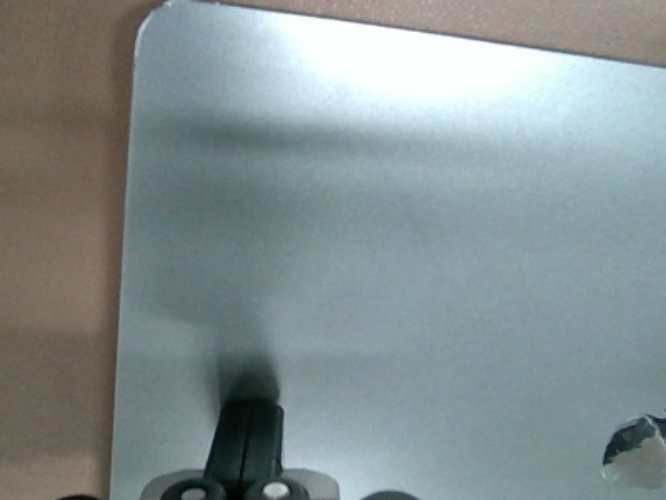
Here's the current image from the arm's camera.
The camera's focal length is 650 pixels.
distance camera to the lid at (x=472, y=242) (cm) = 16.3
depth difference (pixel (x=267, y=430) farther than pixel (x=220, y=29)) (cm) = 2.3
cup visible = No
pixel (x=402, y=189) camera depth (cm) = 15.2
